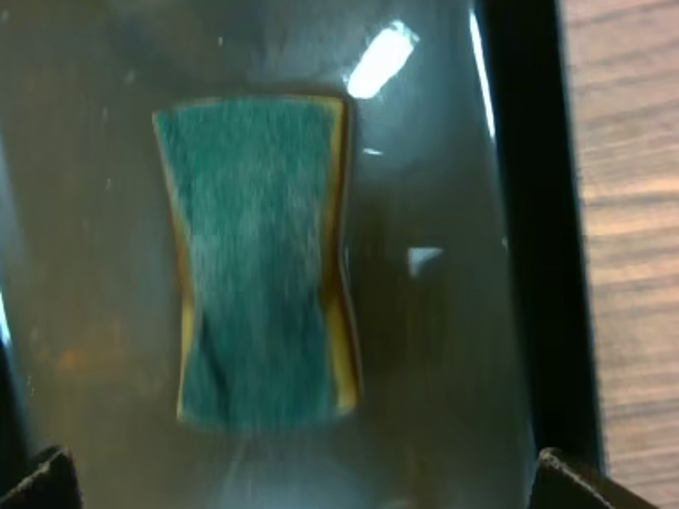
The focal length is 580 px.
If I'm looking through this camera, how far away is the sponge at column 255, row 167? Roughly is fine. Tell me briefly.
About 16 centimeters from the camera.
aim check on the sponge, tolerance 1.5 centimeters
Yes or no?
no
